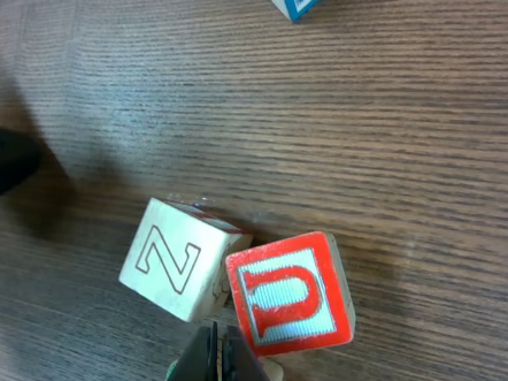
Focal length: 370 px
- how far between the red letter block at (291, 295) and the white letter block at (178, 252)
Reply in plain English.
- Roughly 3.6 centimetres in a straight line.
